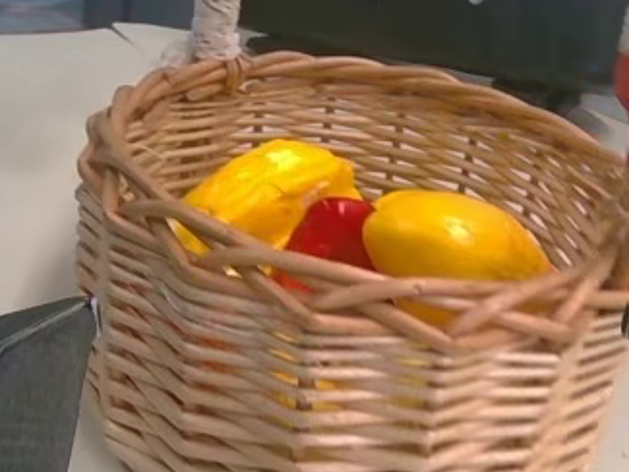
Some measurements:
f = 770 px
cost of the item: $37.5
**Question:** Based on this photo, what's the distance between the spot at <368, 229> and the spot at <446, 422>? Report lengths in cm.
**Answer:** 9

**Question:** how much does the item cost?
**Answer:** the item costs $37.5.

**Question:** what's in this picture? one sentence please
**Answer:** a woven wicker basket on a pale surface, holding a few shiny yellow and red items that look like fruit or vegetables.

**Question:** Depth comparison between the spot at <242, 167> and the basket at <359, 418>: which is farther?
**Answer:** spot at <242, 167>

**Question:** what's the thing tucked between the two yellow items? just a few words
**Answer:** a shiny red fruit or vegetable

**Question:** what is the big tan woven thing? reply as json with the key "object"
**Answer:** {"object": "wicker basket"}

